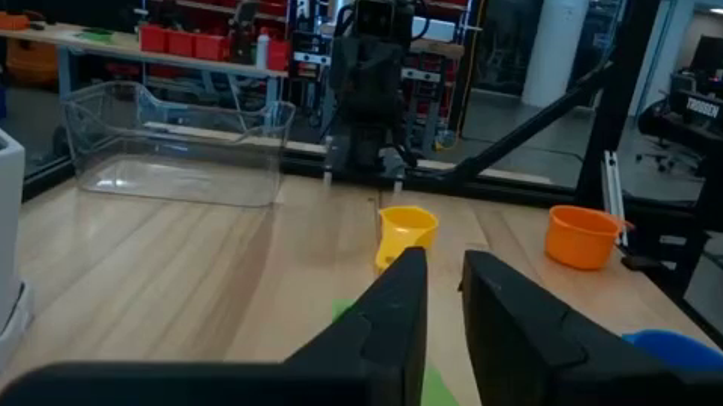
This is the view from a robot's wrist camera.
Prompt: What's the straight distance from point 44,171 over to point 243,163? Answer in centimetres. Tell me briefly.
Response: About 22.7 centimetres apart.

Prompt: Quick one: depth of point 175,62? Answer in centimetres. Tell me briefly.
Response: Roughly 294.6 centimetres from the viewpoint.

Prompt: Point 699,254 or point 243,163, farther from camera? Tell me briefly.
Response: Point 699,254, I'd say.

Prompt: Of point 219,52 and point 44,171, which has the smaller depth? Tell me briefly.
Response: That's point 44,171.

